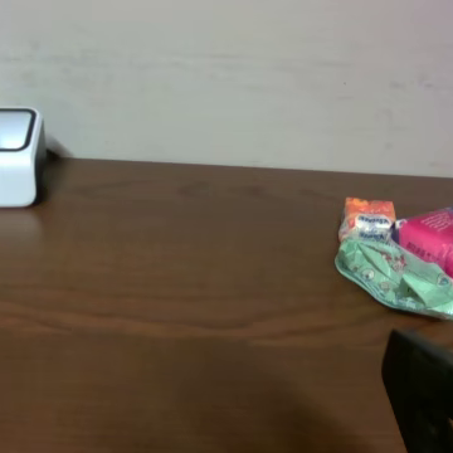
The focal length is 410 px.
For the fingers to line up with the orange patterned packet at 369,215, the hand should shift twenty-one centimetres right.
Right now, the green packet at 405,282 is thirty-one centimetres from the gripper tips.
